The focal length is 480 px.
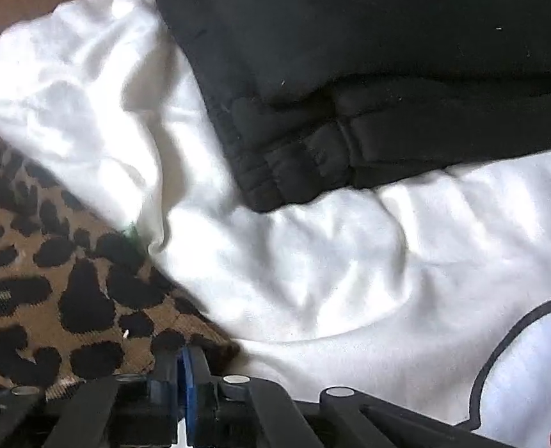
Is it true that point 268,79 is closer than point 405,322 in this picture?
No

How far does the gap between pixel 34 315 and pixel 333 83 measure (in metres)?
0.149

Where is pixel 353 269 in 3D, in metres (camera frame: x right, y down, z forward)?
(0.030, 0.017, 0.180)

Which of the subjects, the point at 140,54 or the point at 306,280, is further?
the point at 140,54

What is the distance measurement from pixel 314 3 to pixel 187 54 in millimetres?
82

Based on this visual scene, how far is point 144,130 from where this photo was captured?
0.220 meters

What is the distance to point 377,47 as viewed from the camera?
0.630 ft

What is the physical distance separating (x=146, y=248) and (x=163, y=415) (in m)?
0.105

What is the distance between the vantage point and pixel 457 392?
144 millimetres

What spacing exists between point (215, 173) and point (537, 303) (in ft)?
0.477

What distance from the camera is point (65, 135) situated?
0.244 meters

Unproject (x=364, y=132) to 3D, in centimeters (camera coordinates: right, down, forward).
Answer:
(3.7, -3.7, 19.2)

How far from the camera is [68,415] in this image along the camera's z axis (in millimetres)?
76

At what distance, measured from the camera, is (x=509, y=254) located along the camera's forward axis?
17.2cm

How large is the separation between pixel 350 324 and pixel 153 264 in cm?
7.7

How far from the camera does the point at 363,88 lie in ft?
0.618

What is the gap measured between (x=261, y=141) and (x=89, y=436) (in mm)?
155

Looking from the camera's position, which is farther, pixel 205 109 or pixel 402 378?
pixel 205 109

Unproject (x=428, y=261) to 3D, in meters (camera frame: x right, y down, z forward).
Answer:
(0.060, 0.014, 0.179)

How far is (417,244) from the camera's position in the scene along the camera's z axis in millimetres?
187

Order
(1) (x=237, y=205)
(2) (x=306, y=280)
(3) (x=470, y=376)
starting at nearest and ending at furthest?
(3) (x=470, y=376), (2) (x=306, y=280), (1) (x=237, y=205)

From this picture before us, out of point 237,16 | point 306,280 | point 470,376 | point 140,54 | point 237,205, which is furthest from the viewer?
point 140,54

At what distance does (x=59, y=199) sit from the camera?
195 mm
